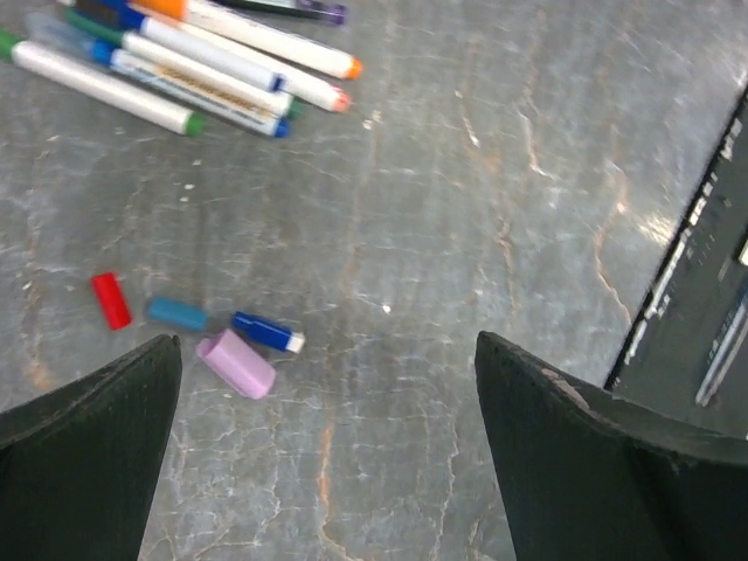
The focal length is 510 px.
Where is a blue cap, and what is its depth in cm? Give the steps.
Position in the image: (168, 310)
Endpoints: (148, 306), (207, 320)
Apparent span = sqrt((207 - 148)^2 + (320 - 306)^2) = 61 px
True span: about 3.2 cm
Distance from the camera = focal length * true span / apparent span = 510 * 3.2 / 61 = 26.8 cm
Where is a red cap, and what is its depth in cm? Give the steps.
Position in the image: (106, 283)
Endpoints: (101, 275), (122, 328)
Apparent span = sqrt((122 - 101)^2 + (328 - 275)^2) = 57 px
True span: about 3.1 cm
Distance from the camera = focal length * true span / apparent span = 510 * 3.1 / 57 = 27.7 cm
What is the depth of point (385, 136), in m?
0.285
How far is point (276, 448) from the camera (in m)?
0.307
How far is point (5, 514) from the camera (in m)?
0.069
